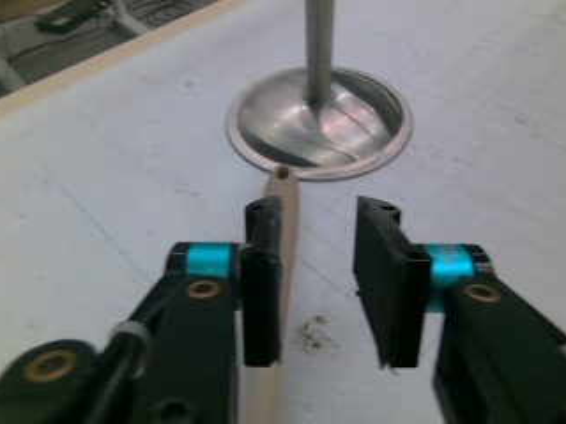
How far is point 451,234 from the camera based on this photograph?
0.23 metres

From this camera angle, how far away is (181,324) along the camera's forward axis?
0.200ft

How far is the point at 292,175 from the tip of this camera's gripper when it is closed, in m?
0.14

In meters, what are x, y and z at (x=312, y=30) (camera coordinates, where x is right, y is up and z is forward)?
(0.019, 0.120, 0.254)

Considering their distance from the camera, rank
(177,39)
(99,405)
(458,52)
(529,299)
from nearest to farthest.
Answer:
(99,405) → (529,299) → (458,52) → (177,39)

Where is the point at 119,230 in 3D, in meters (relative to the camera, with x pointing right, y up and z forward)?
(-0.107, -0.012, 0.250)

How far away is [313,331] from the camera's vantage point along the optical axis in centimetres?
20.0

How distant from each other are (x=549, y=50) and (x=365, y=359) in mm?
354

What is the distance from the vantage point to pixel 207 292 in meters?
0.07

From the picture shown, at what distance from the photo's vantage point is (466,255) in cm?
8.0

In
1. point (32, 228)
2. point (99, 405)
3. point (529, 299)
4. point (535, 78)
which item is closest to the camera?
point (99, 405)

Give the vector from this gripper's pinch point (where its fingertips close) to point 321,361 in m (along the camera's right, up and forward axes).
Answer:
(0.010, -0.066, 0.076)

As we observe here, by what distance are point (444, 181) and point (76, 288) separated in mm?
243

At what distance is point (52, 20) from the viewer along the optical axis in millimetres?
1910

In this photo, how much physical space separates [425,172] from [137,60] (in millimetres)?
305

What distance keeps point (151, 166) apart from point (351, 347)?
192 millimetres

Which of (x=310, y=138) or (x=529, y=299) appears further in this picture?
(x=310, y=138)

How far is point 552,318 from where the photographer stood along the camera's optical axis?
19.7 centimetres

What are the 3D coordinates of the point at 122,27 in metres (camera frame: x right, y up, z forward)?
(-0.754, 0.871, 1.793)

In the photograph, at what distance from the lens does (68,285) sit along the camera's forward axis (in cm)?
22.5

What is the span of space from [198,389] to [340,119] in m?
0.28

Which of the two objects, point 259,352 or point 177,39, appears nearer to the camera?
point 259,352

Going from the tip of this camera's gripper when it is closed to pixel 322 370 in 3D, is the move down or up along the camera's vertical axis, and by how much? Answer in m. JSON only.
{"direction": "down", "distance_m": 0.070}

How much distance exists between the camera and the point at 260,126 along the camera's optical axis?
11.95 inches

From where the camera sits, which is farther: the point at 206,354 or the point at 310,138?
the point at 310,138

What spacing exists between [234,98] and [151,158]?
94mm

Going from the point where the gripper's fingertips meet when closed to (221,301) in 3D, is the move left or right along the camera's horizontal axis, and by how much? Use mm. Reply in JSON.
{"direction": "left", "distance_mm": 20}
